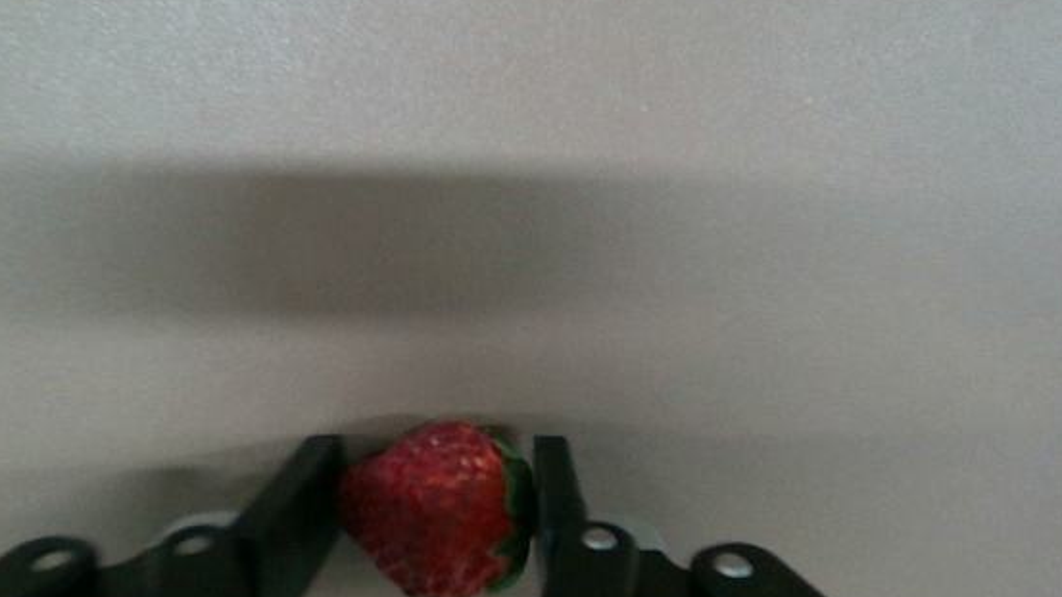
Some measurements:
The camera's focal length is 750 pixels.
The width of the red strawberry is 3.4 centimeters.
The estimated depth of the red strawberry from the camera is 13.6 centimeters.
